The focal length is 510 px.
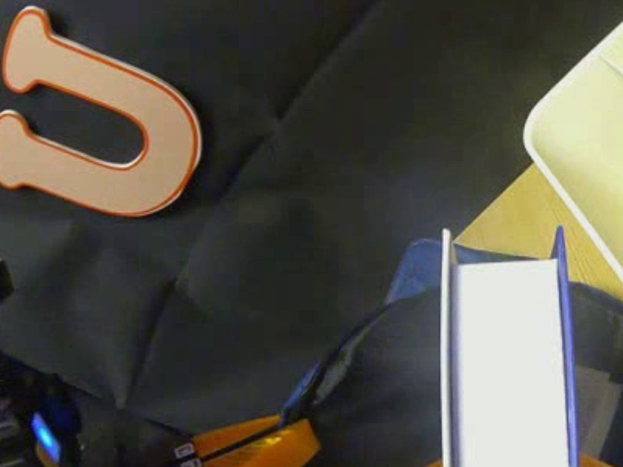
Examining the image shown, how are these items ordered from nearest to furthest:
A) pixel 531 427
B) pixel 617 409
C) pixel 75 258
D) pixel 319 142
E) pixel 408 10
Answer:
pixel 531 427 < pixel 617 409 < pixel 408 10 < pixel 319 142 < pixel 75 258

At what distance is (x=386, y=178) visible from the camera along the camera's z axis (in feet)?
2.005

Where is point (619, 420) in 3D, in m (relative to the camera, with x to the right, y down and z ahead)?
(0.207, 0.154, 0.283)

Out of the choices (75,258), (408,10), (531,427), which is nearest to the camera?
(531,427)

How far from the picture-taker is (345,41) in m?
0.484

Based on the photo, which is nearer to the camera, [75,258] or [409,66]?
[409,66]

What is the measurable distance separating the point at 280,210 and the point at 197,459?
445 mm

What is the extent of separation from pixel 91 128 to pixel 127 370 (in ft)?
1.677

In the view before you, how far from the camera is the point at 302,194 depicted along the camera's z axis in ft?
2.066

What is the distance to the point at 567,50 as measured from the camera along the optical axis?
475 mm

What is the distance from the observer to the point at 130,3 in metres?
0.446

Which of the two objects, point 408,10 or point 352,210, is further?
point 352,210

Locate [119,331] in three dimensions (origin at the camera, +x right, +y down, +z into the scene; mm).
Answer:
(-343, 179, 811)

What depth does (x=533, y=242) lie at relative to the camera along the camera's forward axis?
21.38 inches

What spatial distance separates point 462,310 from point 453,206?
0.539 metres

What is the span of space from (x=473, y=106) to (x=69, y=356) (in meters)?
0.835

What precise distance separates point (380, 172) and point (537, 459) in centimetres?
52.6

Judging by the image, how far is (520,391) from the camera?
0.111m

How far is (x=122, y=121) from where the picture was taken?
552 millimetres

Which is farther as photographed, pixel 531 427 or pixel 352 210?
pixel 352 210

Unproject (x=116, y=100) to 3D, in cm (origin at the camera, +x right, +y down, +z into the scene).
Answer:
(-23.5, -16.5, 53.0)

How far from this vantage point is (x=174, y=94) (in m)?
0.525

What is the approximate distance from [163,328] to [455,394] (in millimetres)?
762
